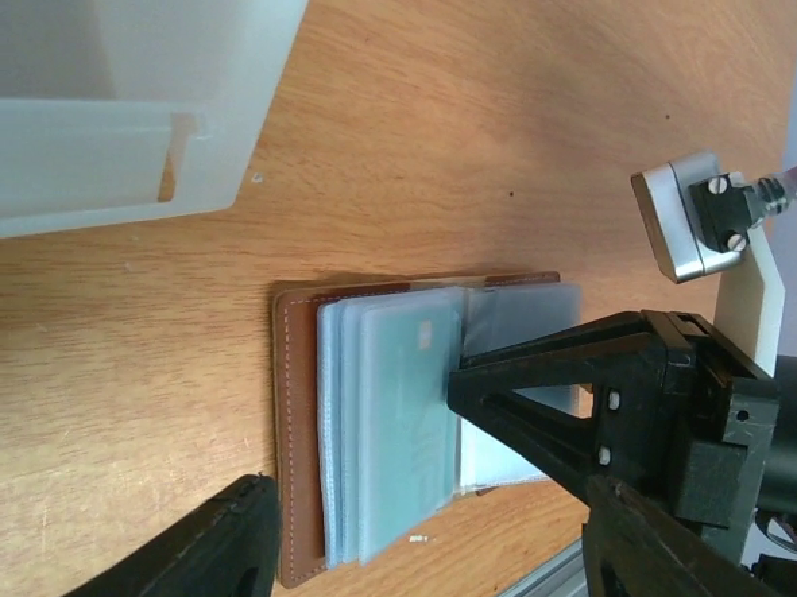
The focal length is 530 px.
Question: Give me the side offset to the white bin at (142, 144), measured from the fingertips.
Answer: Left by 5.2 cm.

Question: What forward distance along the approach axis separates the fingertips from the white bin?
Answer: 2.6 cm.

Question: up or down in the picture so the gripper points at the white bin
Answer: Up.

